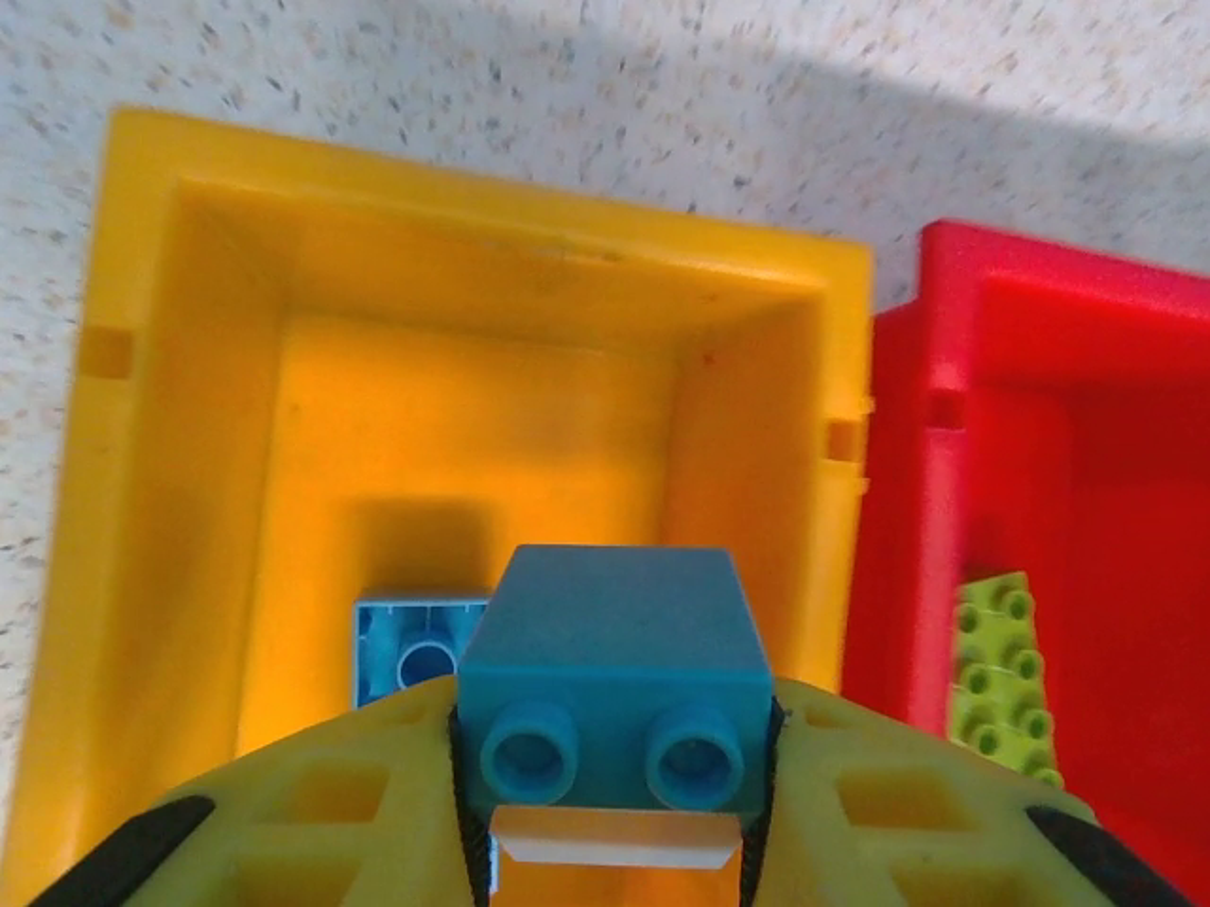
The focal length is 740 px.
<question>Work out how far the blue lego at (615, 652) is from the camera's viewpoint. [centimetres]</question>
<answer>7.7</answer>
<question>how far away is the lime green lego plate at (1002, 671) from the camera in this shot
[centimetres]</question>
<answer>19.4</answer>
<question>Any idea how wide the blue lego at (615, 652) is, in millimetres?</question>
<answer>32</answer>
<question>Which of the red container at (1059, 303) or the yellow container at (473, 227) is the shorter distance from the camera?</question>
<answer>yellow container</answer>
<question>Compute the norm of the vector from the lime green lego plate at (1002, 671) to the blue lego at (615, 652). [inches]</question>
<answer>6.4</answer>
